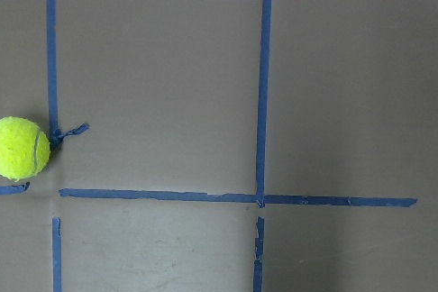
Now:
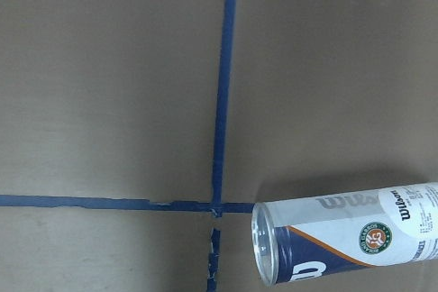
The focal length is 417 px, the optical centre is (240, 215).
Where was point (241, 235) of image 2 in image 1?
[281, 223]
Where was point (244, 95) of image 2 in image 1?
[280, 107]
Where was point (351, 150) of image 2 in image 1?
[374, 148]
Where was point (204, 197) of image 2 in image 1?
[250, 190]
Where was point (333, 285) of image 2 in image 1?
[367, 270]
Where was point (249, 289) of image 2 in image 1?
[290, 271]
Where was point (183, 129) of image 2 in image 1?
[232, 136]
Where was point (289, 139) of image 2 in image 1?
[319, 141]
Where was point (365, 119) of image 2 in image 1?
[385, 121]
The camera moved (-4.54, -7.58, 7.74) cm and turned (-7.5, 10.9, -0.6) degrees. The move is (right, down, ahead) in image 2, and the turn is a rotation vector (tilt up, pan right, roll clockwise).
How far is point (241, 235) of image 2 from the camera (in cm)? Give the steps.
Same point in image 1: (281, 223)
Lens distortion: small
Without the rotation = (281, 223) rotated by (7.5, -10.9, 0.6) degrees = (202, 168)
Shift in y = 168 - 235 = -67 px
Pixels from centre = 168 - 215 = -47 px
Depth = (focal length * move down - pixels from centre * move ahead) / shift = (417 * (-7.58) - (-47) * 7.74) / (-67) = (-3160.86 - (-363.78)) / (-67) = -2797.08 / (-67) = 41.7 cm
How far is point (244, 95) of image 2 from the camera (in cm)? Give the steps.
Same point in image 1: (280, 107)
Lens distortion: small
Without the rotation = (280, 107) rotated by (7.5, -10.9, 0.6) degrees = (202, 46)
Shift in y = 46 - 95 = -49 px
Pixels from centre = 46 - 215 = -169 px
Depth = (focal length * move down - pixels from centre * move ahead) / shift = (417 * (-7.58) - (-169) * 7.74) / (-49) = (-3160.86 - (-1308.06)) / (-49) = -1852.8 / (-49) = 37.8 cm
